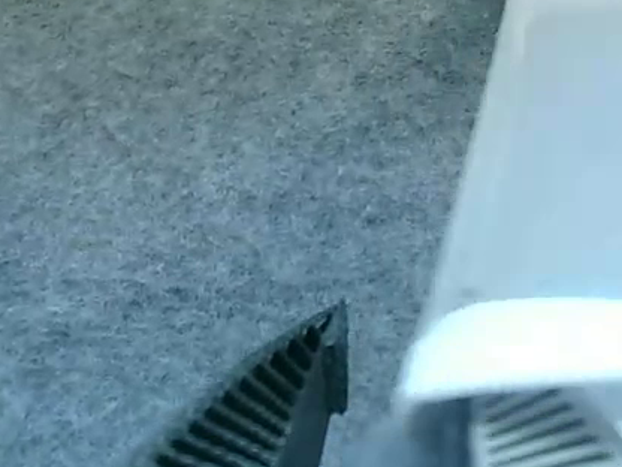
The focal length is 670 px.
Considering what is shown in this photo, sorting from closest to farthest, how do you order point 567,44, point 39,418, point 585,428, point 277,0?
point 585,428 < point 39,418 < point 567,44 < point 277,0

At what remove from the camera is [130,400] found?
20.9cm

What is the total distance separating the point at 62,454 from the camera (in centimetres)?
20.5

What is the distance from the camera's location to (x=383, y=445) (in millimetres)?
193

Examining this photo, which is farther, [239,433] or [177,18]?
[177,18]

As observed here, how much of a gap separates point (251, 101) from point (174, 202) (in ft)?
0.163

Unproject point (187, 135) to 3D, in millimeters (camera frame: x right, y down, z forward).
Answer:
(-45, -36, 254)

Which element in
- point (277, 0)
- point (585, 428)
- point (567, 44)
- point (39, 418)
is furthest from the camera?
point (277, 0)

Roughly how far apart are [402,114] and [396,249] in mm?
55

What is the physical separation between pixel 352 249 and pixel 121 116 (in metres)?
0.105

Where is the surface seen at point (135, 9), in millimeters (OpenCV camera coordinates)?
(-72, -93, 287)

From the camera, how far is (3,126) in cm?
26.7

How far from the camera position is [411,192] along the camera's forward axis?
23.0 cm

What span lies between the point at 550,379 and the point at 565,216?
0.119 metres

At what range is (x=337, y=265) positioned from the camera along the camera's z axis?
0.726 ft

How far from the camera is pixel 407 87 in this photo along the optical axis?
25.1 centimetres

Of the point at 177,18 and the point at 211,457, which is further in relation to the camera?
the point at 177,18

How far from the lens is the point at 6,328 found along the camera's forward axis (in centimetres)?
22.7

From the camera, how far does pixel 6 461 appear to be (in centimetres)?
20.6

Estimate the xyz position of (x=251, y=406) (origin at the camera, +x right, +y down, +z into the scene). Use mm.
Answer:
(-9, 26, 104)

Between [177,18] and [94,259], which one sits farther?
[177,18]

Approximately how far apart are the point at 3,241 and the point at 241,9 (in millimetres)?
127

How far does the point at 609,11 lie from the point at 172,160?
0.167 meters
